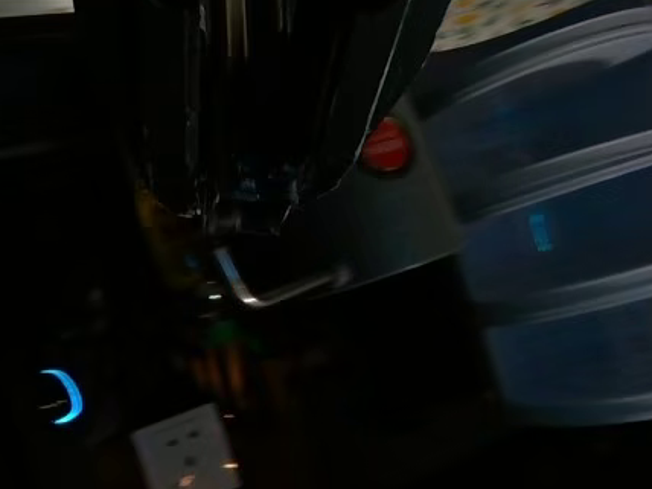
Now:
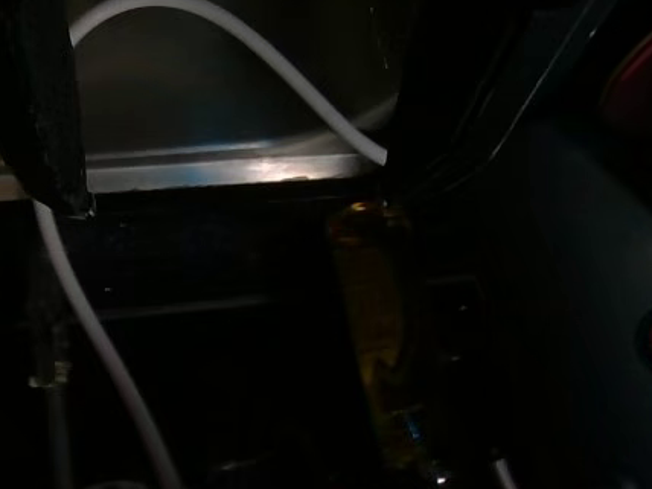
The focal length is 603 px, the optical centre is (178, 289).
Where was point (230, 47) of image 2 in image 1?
out of view
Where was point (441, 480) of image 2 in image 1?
[213, 296]
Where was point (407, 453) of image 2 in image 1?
[185, 276]
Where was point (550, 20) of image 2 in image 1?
on the gripper
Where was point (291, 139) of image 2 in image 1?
out of view
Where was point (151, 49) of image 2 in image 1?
out of view
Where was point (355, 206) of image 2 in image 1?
hidden
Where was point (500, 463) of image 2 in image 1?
[223, 253]
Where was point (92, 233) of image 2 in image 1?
out of view
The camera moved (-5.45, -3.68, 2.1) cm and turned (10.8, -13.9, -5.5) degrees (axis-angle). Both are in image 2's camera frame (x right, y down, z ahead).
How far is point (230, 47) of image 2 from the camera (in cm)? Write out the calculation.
In image 1: out of view, so can't triangulate
Estimated depth ≈ 45.2 cm
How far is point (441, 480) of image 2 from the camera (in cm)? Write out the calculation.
In image 1: (213, 296)
Lens distortion: small
With the camera's turn undone = (213, 296) rotated by (-10.8, 13.9, 5.5) degrees = (361, 426)
Disparity in x = 361 − 441 = -80 px
Pixels from centre = 361 − 178 = 183 px
Depth = (focal length × move right − pixels from centre × move ahead) / disparity = (603 × (-5.45) − 183 × 2.1) / (-80) = (-3286.35 − 384.3) / (-80) = -3670.65 / (-80) = 45.9 cm
